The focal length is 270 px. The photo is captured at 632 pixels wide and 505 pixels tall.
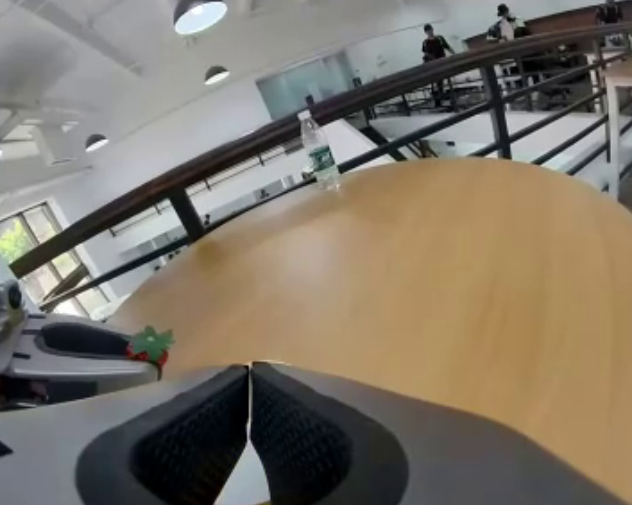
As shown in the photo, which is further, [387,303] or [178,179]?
[178,179]

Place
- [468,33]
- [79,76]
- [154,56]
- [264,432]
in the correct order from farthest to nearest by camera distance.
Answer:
[468,33] > [154,56] > [79,76] > [264,432]

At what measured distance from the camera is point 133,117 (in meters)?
4.371

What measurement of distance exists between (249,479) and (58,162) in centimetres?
444.3

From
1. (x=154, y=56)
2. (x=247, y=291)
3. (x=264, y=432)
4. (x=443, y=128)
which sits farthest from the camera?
(x=154, y=56)

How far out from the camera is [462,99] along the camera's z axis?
13.482 ft

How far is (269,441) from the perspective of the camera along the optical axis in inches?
3.52

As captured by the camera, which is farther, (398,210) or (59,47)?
(59,47)

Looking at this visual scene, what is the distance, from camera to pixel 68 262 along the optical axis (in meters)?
4.150

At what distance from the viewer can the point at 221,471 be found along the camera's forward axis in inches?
3.19

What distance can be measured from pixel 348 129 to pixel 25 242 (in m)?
6.447

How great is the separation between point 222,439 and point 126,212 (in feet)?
3.123

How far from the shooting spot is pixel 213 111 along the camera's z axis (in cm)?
500.0

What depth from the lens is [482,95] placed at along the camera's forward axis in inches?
149.73

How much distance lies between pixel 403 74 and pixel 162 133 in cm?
557.8

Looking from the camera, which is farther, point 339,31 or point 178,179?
point 339,31

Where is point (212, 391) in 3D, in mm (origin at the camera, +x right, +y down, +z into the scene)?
(-33, 47, 82)

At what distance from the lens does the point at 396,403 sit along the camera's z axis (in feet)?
0.259

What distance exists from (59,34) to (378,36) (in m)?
6.649

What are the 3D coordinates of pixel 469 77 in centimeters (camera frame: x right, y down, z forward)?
(254.5, -263.0, 364.0)

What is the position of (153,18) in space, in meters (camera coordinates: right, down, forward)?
(-2.520, -3.900, 2.996)

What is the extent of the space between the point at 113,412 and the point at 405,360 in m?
0.264

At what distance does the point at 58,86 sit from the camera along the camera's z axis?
2846mm
